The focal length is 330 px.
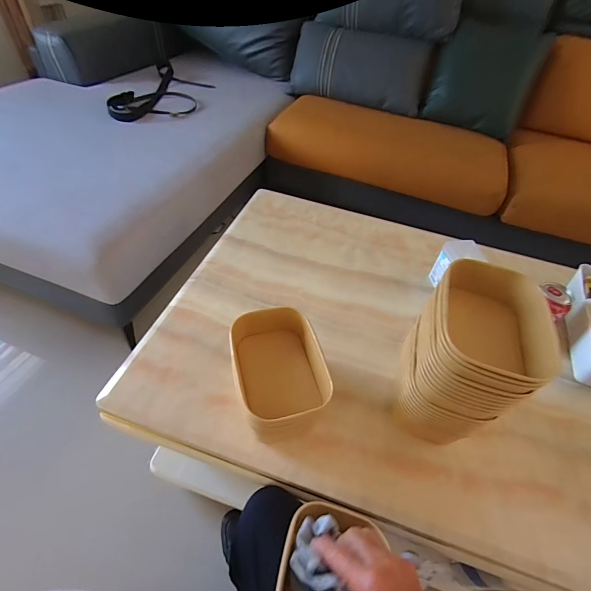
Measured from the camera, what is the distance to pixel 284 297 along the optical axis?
650 mm

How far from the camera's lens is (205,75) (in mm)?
1514

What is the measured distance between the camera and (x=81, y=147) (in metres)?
1.014

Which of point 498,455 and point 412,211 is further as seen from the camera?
point 412,211

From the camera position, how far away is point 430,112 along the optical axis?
146.4cm

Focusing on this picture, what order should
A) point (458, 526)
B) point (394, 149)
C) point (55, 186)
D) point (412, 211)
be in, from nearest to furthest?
point (458, 526), point (55, 186), point (394, 149), point (412, 211)

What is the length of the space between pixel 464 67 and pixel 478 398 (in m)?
1.502

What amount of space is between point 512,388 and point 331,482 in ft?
0.864

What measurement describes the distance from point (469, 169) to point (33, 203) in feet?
4.642

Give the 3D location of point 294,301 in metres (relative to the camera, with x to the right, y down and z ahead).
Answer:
(-0.001, 0.012, 0.646)

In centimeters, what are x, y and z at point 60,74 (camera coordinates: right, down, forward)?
(-92.0, -86.7, 130.5)

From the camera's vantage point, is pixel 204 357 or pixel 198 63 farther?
pixel 198 63

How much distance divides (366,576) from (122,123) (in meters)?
1.345

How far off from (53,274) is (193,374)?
513 mm

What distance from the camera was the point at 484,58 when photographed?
129.9cm

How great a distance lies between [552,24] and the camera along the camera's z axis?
4.733 ft

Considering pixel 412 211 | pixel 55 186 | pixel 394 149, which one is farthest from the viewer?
pixel 412 211

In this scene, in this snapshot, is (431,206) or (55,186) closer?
(55,186)

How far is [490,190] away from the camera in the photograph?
1.234m

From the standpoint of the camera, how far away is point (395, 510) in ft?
1.434

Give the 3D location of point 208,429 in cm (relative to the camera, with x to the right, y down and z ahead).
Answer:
(-12.9, 19.9, 49.4)

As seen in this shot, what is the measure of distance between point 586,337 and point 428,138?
1.017 meters

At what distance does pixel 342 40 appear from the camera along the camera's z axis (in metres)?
1.331
